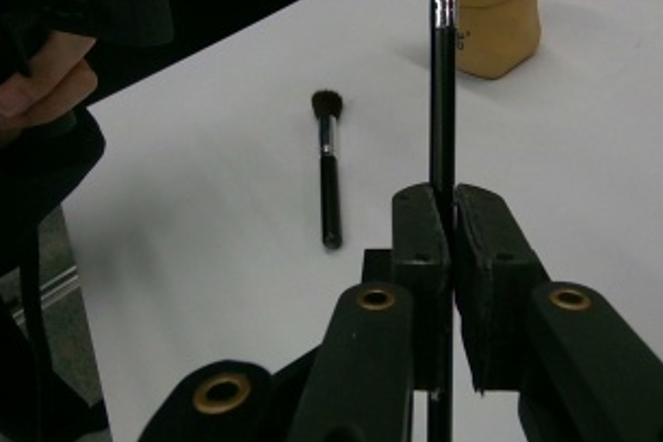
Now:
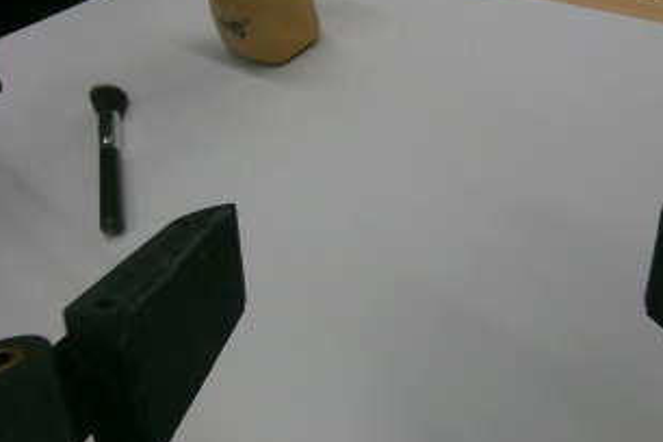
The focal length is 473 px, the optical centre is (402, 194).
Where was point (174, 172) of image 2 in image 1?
[388, 189]
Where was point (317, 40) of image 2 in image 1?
[535, 52]
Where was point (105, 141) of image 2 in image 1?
[325, 150]
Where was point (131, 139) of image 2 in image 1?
[346, 147]
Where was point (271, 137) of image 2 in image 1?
[487, 163]
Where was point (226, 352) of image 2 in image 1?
hidden
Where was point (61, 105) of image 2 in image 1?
[285, 104]
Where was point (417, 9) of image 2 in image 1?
[653, 19]
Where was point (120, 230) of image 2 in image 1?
[338, 244]
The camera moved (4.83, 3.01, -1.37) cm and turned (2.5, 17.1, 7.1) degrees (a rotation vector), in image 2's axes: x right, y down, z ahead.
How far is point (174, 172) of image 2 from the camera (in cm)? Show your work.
Match in image 1: (388, 189)
Lens distortion: small
Corrected for the turn = (388, 189) rotated by (-2.5, -17.1, -7.1) degrees = (242, 221)
Disparity in x = 242 − 174 = 68 px
Pixels from centre = 242 − 402 = -160 px
Depth = (focal length × move right − pixels from centre × move ahead) ÷ disparity = (473 × 4.83 − (-160) × (-1.37)) ÷ 68 = (2284.59 − 219.2) ÷ 68 = 2065.39 ÷ 68 = 30.4 cm
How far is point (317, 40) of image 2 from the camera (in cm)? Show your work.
Match in image 1: (535, 52)
Lens distortion: small
Corrected for the turn = (535, 52) rotated by (-2.5, -17.1, -7.1) degrees = (374, 72)
Disparity in x = 374 − 317 = 57 px
Pixels from centre = 374 − 402 = -28 px
Depth = (focal length × move right − pixels from centre × move ahead) ÷ disparity = (473 × 4.83 − (-28) × (-1.37)) ÷ 57 = (2284.59 − 38.36) ÷ 57 = 2246.23 ÷ 57 = 39.4 cm
